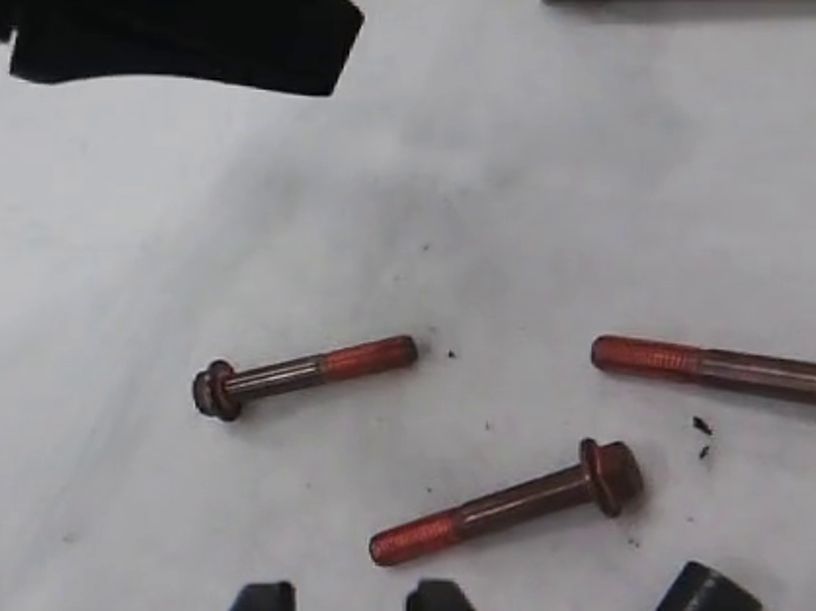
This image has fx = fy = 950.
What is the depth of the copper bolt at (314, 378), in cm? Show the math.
Physical span ~ 6.9 cm
Edge pixels: (193, 394), (408, 366)
Span in pixels = sqrt((408 - 193)**2 + (394 - 366)**2) = 217 px
Depth = focal length * physical span / span in pixels = 950 * 6.9 / 217 = 30.2 cm
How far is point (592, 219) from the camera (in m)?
0.272
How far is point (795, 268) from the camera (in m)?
0.237
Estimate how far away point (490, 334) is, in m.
0.273
